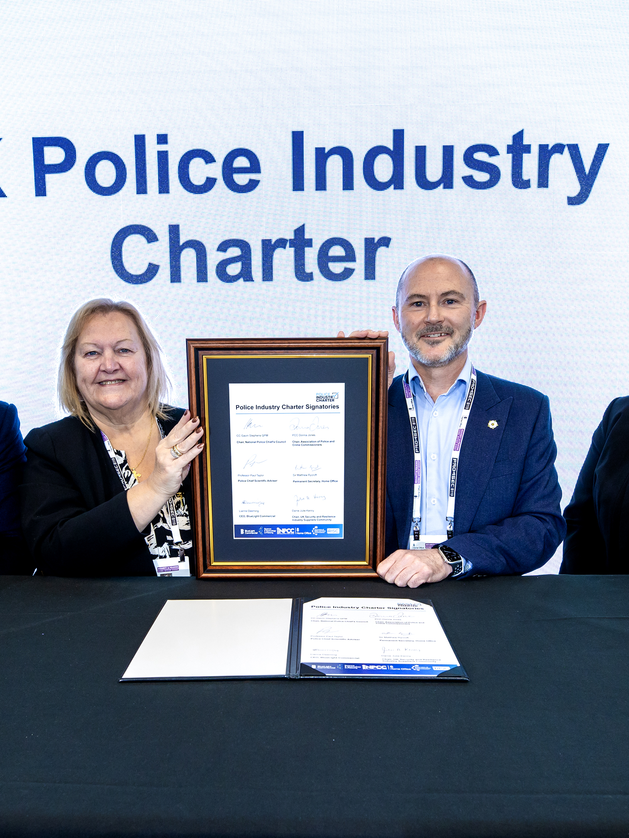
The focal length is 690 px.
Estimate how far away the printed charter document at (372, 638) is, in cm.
143.1
